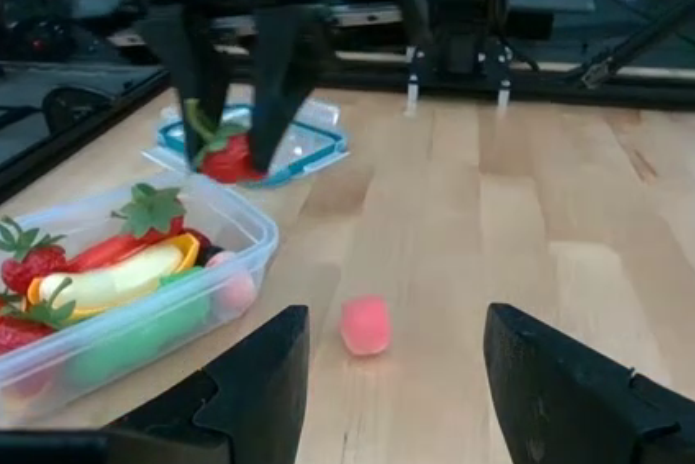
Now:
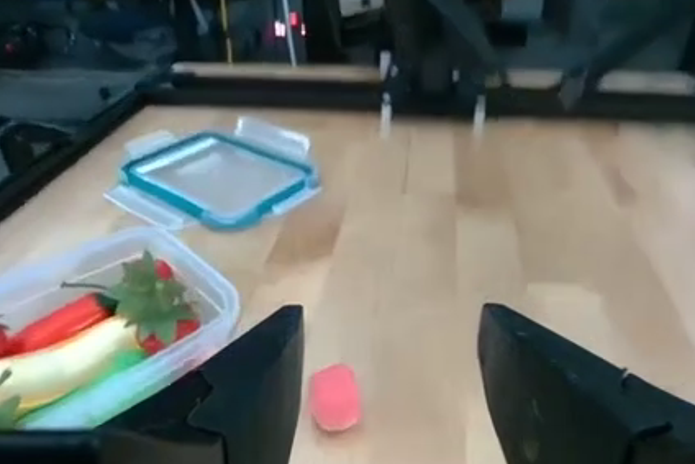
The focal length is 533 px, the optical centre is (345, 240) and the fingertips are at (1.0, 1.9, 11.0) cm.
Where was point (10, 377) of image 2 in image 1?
[69, 286]
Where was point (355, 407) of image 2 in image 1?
[386, 335]
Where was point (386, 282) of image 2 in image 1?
[412, 234]
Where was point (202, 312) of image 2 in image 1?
[240, 242]
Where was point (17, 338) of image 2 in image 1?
[72, 259]
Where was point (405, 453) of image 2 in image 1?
[431, 378]
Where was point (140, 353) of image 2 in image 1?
[182, 274]
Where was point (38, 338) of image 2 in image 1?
[91, 260]
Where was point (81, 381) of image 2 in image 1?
[129, 295]
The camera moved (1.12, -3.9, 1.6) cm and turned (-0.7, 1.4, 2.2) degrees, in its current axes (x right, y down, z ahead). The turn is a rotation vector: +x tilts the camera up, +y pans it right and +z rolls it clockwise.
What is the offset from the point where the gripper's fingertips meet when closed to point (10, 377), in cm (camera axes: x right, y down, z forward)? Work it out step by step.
Match in image 1: (69, 286)
Lens distortion: small
Corrected for the turn = (69, 286) rotated by (0.7, -1.4, -2.2) degrees = (54, 291)
Parallax in y = 291 - 377 = -86 px
Pixels from centre = 291 - 240 = 51 px
Depth = (focal length * move down - pixels from centre * move ahead) / parallax = (533 * (-3.9) - 51 * 1.6) / (-86) = (-2078.7 - 81.6) / (-86) = -2160.3 / (-86) = 25.1 cm
Right of the camera: about -16.0 cm
Down from the camera: about 6.6 cm
From the fingertips = (right, down, depth) - fingertips = (-16.0, 6.6, 25.1) - (1.0, 1.9, 11.0) = (-17.0, 4.7, 14.1) cm
If I closed now, would that point be between the fingertips? no
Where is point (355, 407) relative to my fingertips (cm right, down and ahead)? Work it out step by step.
Match in image 1: (386, 335)
Lens distortion: small
Corrected for the turn = (386, 335) rotated by (0.7, -1.4, -2.2) degrees = (376, 327)
Parallax in y = 327 - 407 = -80 px
Pixels from centre = 327 - 240 = 87 px
Depth = (focal length * move down - pixels from centre * move ahead) / parallax = (533 * (-3.9) - 87 * 1.6) / (-80) = (-2078.7 - 139.2) / (-80) = -2217.9 / (-80) = 27.7 cm
Right of the camera = (x - centre x) * depth / focal length = (355 - 345) * 27.7 / 533 = 0.5 cm
Down from the camera = (y - centre y) * depth / focal length = (407 - 240) * 27.7 / 533 = 8.7 cm
From the fingertips = (right, down, depth) - fingertips = (0.5, 8.7, 27.7) - (1.0, 1.9, 11.0) = (-0.5, 6.8, 16.7) cm
If I closed now, would that point be between the fingertips? no
